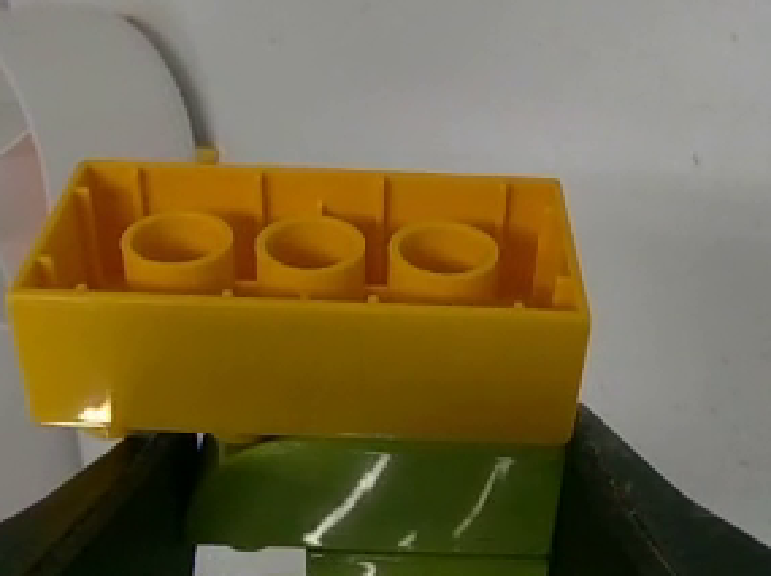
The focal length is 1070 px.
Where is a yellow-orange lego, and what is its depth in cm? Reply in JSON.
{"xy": [188, 296], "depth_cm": 11.6}
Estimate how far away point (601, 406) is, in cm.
39.0
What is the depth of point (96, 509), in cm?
10.4
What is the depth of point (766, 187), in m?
0.323
